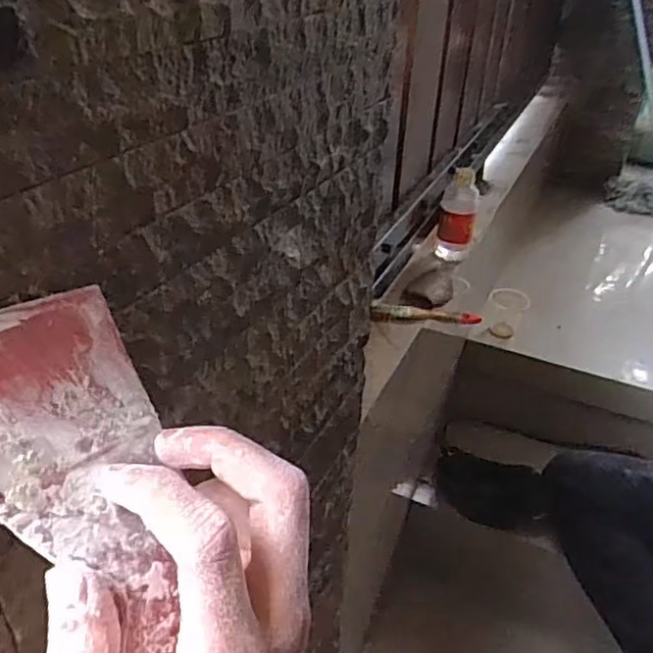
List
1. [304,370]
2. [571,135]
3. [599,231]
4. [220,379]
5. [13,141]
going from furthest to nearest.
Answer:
[599,231], [571,135], [304,370], [220,379], [13,141]

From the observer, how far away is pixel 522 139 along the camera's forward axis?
1.84 m

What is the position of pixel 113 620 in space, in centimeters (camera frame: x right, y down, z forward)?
(-6.5, 9.0, 19.3)

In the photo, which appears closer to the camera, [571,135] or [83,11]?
[83,11]

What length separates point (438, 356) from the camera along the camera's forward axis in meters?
1.37

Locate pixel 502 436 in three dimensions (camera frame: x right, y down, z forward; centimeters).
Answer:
(38.0, 23.8, 136.9)

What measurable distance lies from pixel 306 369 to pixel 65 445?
0.828ft

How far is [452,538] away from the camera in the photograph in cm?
136.0

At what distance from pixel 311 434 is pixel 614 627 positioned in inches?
37.90

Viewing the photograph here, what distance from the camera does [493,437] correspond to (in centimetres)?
137.3

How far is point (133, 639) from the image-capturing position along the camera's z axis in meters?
0.20

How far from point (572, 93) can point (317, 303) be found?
2.17 meters

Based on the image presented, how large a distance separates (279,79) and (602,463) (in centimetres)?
114.9

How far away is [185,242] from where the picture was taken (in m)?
0.27

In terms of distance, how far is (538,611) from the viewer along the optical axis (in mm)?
1280

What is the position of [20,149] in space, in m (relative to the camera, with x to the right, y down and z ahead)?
(-0.091, -0.053, 0.188)

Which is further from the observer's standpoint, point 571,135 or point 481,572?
point 571,135

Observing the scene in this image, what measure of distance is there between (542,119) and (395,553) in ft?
4.67

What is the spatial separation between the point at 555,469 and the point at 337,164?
3.558ft

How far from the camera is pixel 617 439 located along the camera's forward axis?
4.016 feet

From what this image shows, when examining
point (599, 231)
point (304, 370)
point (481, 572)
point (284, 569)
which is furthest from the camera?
point (599, 231)

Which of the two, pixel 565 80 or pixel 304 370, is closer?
pixel 304 370

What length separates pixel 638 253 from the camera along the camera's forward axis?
7.030 feet
